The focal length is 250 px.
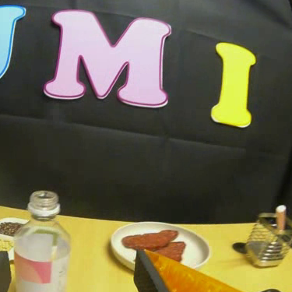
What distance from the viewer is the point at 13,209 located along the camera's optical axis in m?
0.50

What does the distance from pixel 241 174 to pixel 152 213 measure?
32.4 centimetres

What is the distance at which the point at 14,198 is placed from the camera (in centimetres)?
65.2

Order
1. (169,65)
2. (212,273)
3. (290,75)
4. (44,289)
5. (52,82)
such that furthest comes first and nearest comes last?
(290,75) > (169,65) > (52,82) > (212,273) > (44,289)

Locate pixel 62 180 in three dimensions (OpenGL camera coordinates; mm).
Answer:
(-227, -110, -673)

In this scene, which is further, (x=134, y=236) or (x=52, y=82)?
(x=52, y=82)

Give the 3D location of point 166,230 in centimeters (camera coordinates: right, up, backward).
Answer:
(4.9, -19.7, -49.9)

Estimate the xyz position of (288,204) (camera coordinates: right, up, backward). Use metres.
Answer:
(0.546, -0.234, -0.819)

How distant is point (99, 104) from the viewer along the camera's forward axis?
666 mm

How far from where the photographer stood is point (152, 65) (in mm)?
683

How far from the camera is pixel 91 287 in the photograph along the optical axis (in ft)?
0.94

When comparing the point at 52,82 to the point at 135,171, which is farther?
the point at 135,171

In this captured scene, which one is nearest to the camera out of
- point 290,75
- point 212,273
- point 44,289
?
point 44,289

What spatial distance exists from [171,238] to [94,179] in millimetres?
317

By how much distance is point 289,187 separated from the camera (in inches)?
32.69

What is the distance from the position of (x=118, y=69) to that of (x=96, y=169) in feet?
1.05

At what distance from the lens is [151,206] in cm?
74.0

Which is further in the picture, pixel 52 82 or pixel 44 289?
pixel 52 82

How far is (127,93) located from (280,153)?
58.7 cm

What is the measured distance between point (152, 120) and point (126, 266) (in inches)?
18.03

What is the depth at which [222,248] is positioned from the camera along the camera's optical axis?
19.49 inches

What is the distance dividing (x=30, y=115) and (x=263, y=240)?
0.66m

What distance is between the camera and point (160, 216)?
2.469ft
